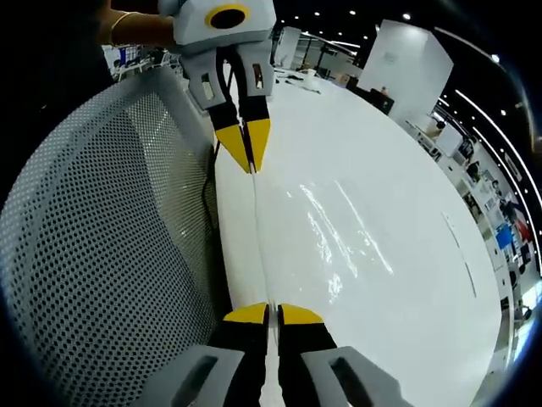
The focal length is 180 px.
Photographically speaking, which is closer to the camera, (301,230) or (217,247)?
(217,247)

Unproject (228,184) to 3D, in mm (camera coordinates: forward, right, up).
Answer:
(225, -57, 43)

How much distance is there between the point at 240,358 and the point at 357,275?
0.179 meters

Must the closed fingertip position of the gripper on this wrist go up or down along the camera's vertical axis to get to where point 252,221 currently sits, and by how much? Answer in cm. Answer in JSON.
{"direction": "up", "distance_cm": 5.1}

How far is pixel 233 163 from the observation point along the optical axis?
25.2cm

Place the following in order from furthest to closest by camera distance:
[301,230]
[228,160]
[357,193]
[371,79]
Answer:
1. [371,79]
2. [357,193]
3. [228,160]
4. [301,230]

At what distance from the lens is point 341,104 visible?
68.3cm

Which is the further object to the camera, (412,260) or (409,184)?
(409,184)

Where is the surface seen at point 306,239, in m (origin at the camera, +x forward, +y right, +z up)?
(0.201, 0.039, -0.025)

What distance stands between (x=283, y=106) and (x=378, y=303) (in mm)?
522

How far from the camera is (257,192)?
8.96 inches

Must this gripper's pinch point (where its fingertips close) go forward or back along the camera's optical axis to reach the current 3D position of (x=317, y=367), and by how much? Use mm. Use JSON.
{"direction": "back", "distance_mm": 82}

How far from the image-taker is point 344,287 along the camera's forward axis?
175mm

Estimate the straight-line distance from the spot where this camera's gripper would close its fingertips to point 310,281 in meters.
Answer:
0.054

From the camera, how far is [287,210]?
22.1 centimetres

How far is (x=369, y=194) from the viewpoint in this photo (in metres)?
0.285

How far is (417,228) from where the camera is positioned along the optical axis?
270mm

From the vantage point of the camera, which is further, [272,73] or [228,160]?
[228,160]

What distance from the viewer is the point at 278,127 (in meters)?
0.352

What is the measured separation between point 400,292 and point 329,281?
12.1cm

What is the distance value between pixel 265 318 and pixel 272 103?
540 millimetres

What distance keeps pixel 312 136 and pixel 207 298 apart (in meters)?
0.368

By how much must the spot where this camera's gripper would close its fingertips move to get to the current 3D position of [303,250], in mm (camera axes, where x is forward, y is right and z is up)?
(65, 23, 19)

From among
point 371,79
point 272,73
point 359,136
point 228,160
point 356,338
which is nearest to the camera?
point 272,73

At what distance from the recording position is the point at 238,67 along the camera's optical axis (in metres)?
0.114

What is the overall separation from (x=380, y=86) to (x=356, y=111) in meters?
2.162

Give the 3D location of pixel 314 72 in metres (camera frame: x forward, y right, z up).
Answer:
(1.078, 0.350, 1.193)
